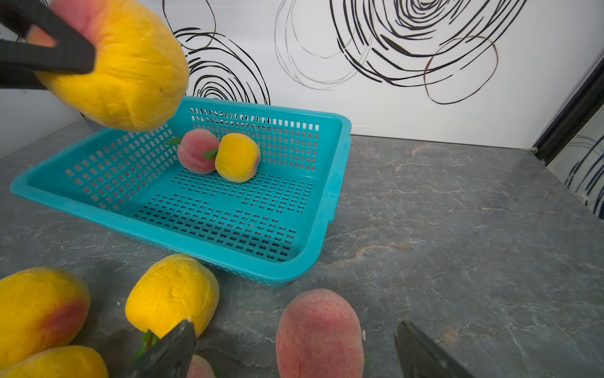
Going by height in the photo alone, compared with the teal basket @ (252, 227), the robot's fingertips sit lower.
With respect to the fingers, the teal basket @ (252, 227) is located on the left.
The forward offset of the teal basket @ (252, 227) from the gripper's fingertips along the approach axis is 19.1 centimeters.
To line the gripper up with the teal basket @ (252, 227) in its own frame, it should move 7.0 centimeters left and 9.8 centimeters down.
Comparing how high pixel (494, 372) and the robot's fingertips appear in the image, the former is lower.
